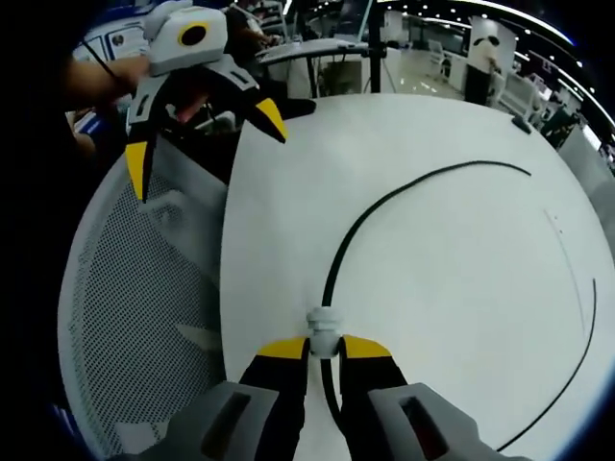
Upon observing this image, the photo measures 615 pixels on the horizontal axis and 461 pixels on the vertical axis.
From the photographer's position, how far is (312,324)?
0.12 metres

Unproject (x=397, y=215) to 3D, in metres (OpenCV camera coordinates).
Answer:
(0.099, -0.028, 0.234)

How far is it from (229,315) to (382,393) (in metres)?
0.19

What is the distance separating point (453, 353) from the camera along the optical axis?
0.14m

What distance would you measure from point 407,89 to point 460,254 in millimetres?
3244

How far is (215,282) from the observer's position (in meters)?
0.24

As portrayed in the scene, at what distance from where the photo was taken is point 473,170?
0.26 metres

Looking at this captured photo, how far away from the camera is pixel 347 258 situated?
0.21m

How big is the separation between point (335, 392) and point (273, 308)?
0.340ft

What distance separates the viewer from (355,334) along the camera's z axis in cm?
17.3

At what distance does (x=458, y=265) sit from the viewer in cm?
19.1

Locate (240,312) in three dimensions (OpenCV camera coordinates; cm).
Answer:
(-8.0, 7.8, 19.5)

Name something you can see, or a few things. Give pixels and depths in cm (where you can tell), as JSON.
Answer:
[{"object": "gland", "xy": [323, 325], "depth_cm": 11.5}, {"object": "mesh chair", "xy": [144, 289]}, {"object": "cable", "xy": [353, 230]}]

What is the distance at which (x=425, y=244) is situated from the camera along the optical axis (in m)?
0.21

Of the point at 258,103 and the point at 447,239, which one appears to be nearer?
the point at 258,103

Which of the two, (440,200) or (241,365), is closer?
(241,365)

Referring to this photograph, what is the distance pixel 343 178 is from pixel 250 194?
0.445 ft

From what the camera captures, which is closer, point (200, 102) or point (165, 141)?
point (200, 102)
